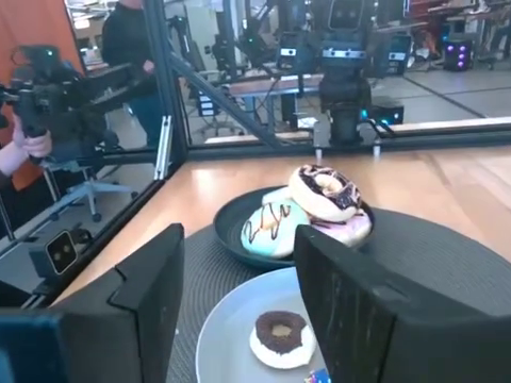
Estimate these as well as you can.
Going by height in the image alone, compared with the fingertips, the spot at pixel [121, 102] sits higher.
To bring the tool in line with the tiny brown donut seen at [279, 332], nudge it right.
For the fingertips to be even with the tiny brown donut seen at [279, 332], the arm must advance 0.116 meters.
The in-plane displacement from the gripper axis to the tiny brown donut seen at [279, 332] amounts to 0.046 meters to the right and 0.140 meters down.
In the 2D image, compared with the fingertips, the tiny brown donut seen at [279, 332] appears lower.
